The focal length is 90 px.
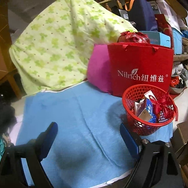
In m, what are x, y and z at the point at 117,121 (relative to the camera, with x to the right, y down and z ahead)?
(0.113, 0.132, 0.399)

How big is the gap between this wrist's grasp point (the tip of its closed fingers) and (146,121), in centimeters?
19.7

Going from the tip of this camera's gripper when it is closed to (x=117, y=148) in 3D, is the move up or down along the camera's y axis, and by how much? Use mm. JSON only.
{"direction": "down", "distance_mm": 169}

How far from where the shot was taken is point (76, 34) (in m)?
0.804

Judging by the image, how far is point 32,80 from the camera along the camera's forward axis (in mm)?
933

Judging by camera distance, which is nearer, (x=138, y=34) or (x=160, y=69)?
(x=160, y=69)

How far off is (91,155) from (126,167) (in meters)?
0.144

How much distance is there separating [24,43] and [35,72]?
1.548 ft

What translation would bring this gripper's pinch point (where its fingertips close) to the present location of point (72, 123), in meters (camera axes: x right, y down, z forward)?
(-0.102, 0.116, 0.317)

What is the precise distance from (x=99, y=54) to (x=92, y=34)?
0.280 meters

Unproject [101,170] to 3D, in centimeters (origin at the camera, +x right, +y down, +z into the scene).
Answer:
(3.2, 26.9, 22.6)

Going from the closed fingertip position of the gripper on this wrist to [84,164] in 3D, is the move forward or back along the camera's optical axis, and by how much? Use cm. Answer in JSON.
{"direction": "forward", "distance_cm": 12.5}

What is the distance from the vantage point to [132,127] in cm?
32.6

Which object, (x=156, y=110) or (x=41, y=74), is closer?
(x=156, y=110)

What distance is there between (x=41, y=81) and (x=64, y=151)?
83.6 cm

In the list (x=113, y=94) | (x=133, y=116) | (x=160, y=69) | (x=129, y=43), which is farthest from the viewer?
(x=113, y=94)

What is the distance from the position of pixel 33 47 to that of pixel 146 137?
132.8 centimetres

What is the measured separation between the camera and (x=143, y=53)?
0.300 meters

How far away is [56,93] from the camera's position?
2.601ft

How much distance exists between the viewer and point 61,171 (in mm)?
225

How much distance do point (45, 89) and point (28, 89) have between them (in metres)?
0.430

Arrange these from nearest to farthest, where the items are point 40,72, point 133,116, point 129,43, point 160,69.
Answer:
1. point 133,116
2. point 160,69
3. point 129,43
4. point 40,72

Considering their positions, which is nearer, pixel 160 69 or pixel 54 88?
pixel 160 69

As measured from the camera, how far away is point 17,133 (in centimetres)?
43.0

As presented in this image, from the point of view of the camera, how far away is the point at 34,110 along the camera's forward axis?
2.034 ft

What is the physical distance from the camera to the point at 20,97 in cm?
82.7

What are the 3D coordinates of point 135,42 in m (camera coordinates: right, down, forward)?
(0.245, -0.302, 0.417)
